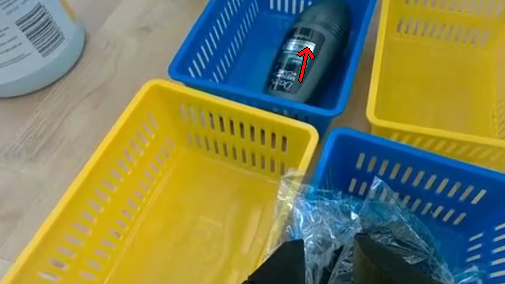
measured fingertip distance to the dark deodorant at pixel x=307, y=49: 18.3cm
